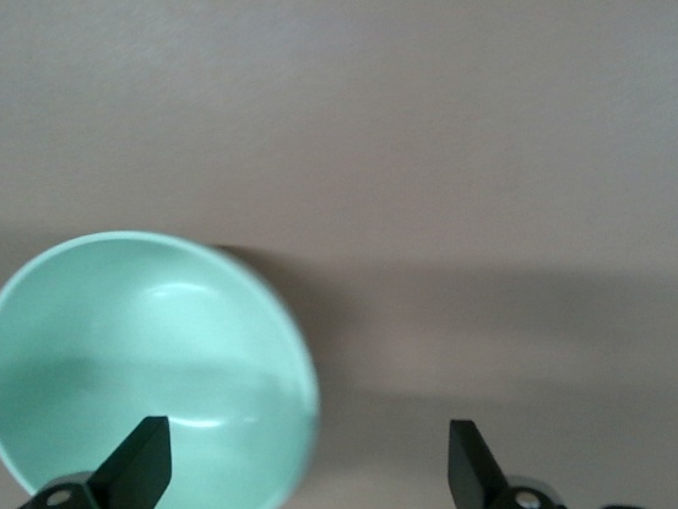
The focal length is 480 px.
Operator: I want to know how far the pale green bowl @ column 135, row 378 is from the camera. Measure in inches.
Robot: Approx. 9.2 in
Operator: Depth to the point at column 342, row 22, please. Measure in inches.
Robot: Approx. 8.0 in
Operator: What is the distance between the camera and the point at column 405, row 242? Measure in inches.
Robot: Approx. 8.6 in
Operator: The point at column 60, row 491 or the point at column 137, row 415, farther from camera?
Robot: The point at column 137, row 415
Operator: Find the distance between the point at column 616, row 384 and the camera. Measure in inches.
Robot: Approx. 8.8 in
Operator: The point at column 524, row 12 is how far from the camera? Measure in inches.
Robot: Approx. 7.8 in
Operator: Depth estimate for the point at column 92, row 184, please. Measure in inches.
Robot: Approx. 8.8 in
